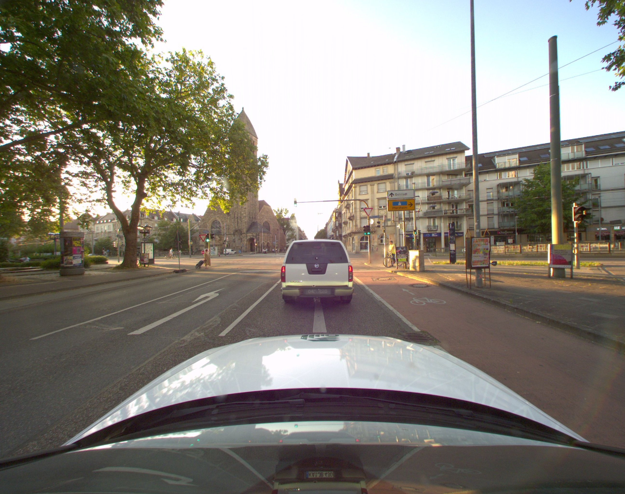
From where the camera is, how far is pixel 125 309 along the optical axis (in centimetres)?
633

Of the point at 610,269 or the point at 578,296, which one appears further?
the point at 610,269

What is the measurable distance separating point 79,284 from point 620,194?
67170 mm

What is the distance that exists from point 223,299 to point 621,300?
9.85 m

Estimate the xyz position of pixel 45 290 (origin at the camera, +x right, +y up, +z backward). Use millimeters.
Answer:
(-11609, -1908, -10007)

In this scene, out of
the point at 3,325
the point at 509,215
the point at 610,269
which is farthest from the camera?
the point at 509,215

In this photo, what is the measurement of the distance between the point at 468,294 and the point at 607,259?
2130cm

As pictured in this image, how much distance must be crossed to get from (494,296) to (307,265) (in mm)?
4735

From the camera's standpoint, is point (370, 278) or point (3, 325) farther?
point (370, 278)

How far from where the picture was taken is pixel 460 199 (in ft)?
141

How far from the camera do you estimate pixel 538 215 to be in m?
36.4

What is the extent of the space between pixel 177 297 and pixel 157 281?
6599mm

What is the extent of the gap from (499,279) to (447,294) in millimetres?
3169

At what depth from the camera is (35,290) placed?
32.8 ft

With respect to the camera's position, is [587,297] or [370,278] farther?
[370,278]

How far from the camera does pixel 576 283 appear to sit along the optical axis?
7608 millimetres

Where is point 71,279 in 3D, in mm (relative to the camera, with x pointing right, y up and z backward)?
(-13667, -1866, -12998)

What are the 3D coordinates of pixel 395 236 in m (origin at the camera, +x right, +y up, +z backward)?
(16.03, 1.95, -47.94)

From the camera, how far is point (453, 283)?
775 centimetres

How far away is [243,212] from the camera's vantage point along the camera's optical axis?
7772 centimetres

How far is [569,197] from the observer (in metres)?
40.6

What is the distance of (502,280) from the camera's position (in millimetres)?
8166

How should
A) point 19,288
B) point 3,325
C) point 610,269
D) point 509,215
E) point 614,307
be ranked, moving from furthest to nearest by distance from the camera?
point 509,215
point 610,269
point 19,288
point 3,325
point 614,307
